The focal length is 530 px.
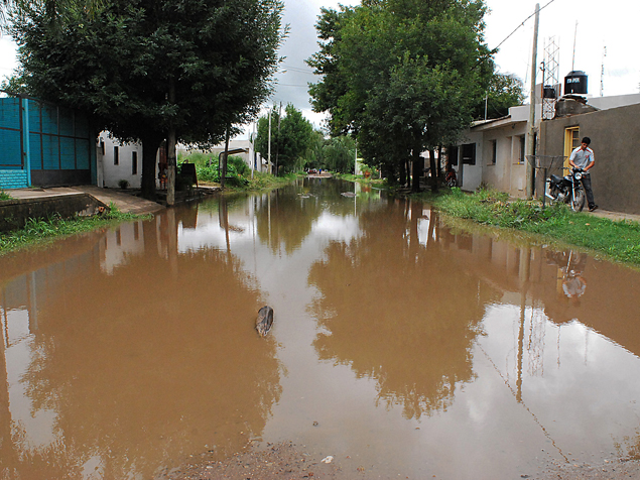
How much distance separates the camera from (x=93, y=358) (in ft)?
14.0

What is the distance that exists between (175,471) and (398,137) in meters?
20.9

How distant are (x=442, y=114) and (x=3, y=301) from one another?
17859 mm

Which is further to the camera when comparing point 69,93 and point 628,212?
point 69,93

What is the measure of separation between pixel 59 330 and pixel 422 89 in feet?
56.9

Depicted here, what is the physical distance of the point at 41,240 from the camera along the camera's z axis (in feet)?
33.6

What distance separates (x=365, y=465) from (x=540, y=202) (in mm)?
12725

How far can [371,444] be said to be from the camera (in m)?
3.04

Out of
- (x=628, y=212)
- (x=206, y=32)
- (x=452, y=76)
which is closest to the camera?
(x=628, y=212)

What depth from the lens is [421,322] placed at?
5.32m

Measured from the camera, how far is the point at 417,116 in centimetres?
2026

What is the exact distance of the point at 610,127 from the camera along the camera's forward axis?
14197 mm

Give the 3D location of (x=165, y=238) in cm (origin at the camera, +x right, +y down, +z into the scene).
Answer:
(-326, -3, 1111)

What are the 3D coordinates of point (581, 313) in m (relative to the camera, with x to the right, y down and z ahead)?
(2.77, 0.78, 5.67)

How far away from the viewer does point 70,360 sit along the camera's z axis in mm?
4228

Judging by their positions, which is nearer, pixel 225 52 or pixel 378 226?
pixel 378 226

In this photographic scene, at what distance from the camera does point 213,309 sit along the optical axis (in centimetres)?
570

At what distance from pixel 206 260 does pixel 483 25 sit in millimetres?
24031

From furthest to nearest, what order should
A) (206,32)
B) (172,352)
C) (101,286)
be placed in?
(206,32), (101,286), (172,352)

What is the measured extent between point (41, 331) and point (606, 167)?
1430 centimetres

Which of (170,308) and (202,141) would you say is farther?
(202,141)

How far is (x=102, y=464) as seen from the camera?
2829 mm

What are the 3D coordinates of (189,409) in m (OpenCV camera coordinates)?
(-0.84, 1.10, 3.41)
